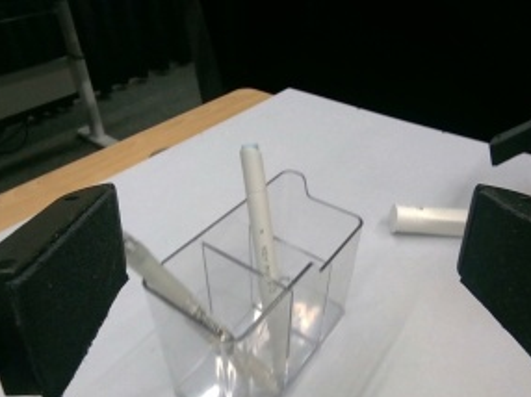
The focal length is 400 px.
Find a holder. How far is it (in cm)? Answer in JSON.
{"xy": [234, 373], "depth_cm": 18.5}
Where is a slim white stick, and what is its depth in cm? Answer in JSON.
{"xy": [413, 219], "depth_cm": 36.1}
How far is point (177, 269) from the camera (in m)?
0.214
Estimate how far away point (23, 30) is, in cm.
181.5
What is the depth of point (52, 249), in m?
0.068
